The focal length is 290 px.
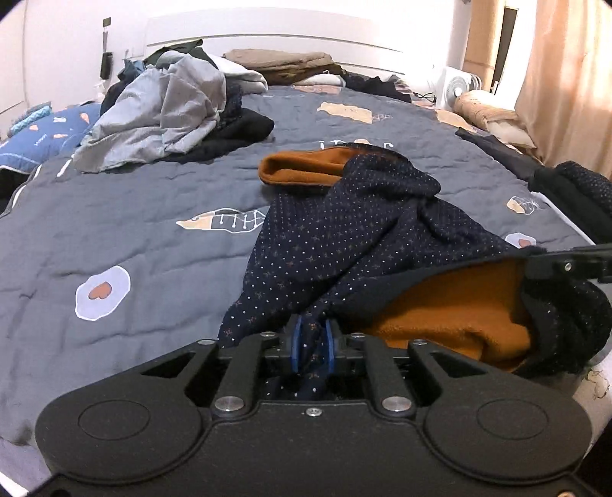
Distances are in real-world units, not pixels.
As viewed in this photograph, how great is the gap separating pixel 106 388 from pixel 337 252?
0.647 feet

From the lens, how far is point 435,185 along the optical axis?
38.0 centimetres

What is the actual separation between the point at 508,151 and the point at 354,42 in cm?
129.8

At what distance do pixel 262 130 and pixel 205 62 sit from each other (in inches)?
7.44

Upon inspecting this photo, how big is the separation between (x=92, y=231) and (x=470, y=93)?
6.713ft

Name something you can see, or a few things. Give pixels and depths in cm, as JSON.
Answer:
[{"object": "navy dotted garment", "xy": [345, 244], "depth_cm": 24.1}, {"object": "grey quilted bedspread", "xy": [134, 229], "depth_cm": 29.1}]

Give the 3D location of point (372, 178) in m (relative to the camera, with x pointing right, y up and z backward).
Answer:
(0.071, 0.090, -0.333)

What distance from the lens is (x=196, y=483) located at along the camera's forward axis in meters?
0.035

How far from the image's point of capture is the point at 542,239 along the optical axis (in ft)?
1.213

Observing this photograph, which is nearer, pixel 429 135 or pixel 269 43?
pixel 429 135

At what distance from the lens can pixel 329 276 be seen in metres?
0.217

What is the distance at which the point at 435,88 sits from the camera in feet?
5.410

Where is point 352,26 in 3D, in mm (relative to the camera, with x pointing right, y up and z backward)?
(241, 1427, -1373)

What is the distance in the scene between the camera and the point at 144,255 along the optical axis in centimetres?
26.0

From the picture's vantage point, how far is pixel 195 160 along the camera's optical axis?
447 mm

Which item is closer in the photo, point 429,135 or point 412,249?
point 412,249

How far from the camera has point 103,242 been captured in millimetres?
267

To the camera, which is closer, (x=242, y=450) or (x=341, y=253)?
(x=242, y=450)
